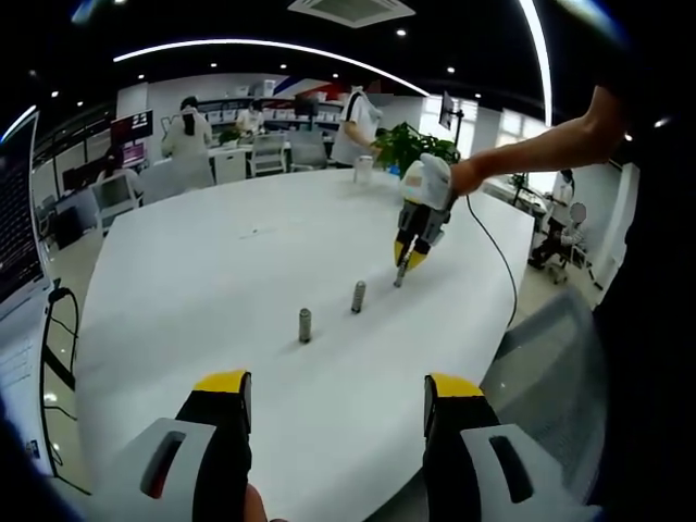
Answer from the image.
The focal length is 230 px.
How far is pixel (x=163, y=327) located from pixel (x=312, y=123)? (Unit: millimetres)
4619 mm
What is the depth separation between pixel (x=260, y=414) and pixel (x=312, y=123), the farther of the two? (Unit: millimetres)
3594 mm
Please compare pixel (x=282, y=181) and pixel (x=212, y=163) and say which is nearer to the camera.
Pixel (x=282, y=181)
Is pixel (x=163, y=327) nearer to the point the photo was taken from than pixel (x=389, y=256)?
Yes
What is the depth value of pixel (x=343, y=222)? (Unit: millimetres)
658 mm
